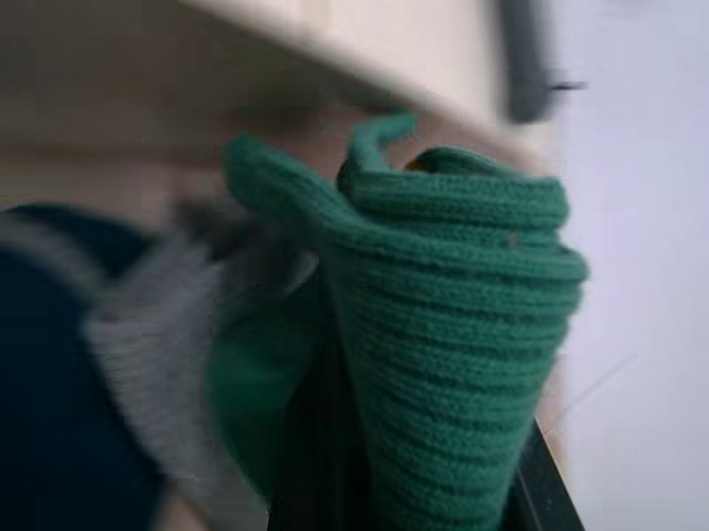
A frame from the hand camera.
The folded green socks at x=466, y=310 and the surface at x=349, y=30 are 23 cm apart.
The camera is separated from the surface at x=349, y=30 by 23 cm.
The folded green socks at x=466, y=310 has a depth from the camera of 5 cm.
